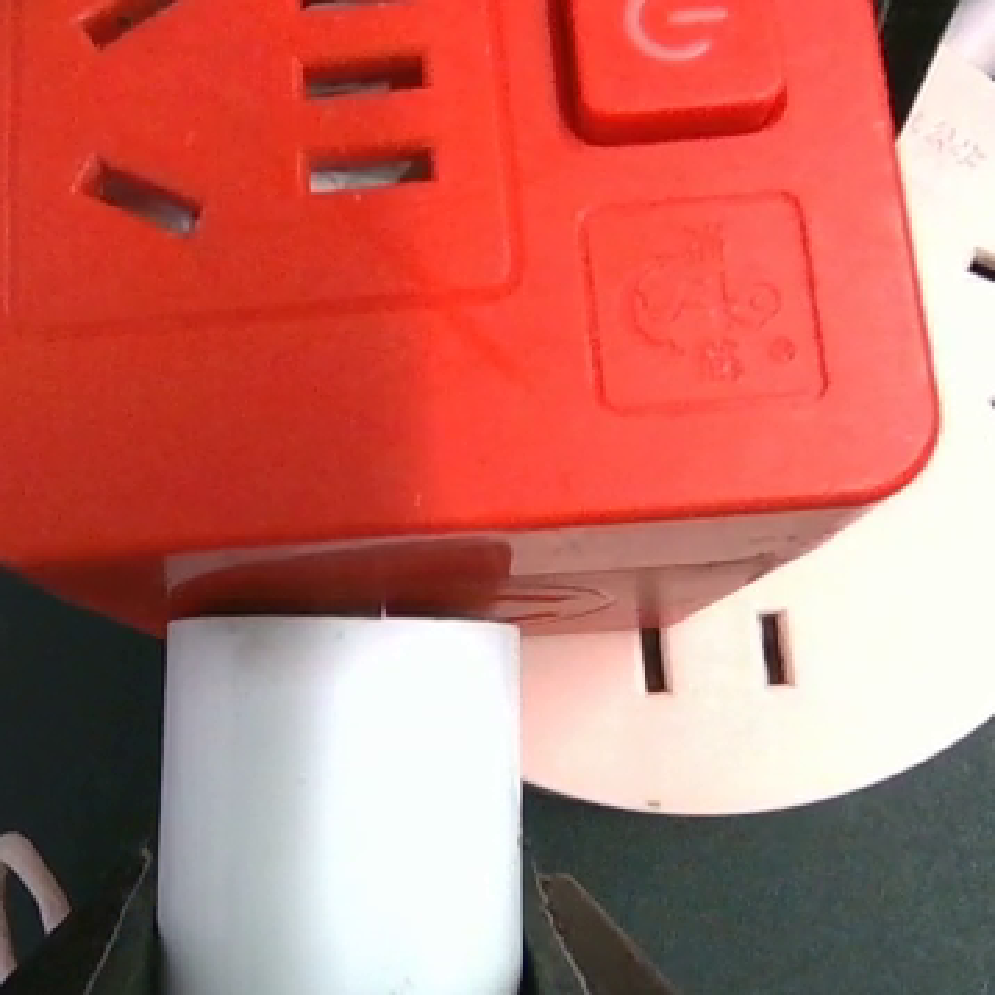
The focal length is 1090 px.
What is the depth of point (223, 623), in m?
0.080
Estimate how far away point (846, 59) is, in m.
0.062
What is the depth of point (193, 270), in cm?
6.4
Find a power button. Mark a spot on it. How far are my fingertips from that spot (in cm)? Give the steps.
Where the fingertips would meet: at (343, 935), depth ~ 9.6 cm
Power button: at (671, 15), depth ~ 6.2 cm
Forward = object depth - fingertip depth = 6.2 - 9.6 = -3.4 cm
Right of the fingertips ~ 1.9 cm
Down from the fingertips ~ -6.4 cm
Distance = sqrt(forward**2 + right**2 + down**2) = sqrt((-3.4)**2 + 1.9**2 + (-6.4)**2) = 7.5 cm
